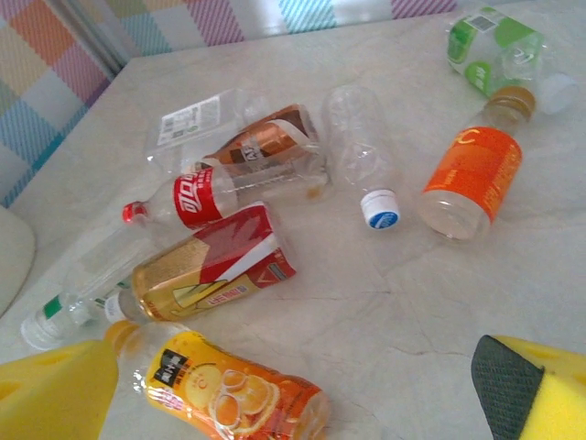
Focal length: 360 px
[request] If I'm looking through this camera, how far away is the white-capped bottle at pixel column 359, row 137?
[reply] Around 0.334 m.
[request] gripper aperture needed for the white-capped bottle at pixel column 359, row 137?
[reply] Around 0.053 m.
[request] Find the true width of the blue-white cap at pixel column 379, row 205.
[reply] Around 0.029 m.
[request] How far away from the viewer does the blue-white cap at pixel column 379, row 205 sit?
[reply] Around 0.301 m.
